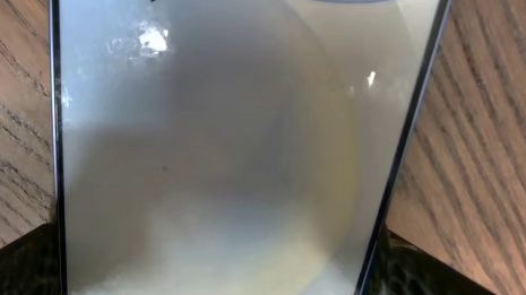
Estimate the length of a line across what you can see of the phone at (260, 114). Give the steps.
Actual span: about 8.3 cm
Opposite edges: (53, 114), (415, 114)
Apparent span = 415 - 53 = 362 px
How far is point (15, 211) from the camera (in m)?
0.095
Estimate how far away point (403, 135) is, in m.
0.086
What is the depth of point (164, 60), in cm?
7.7
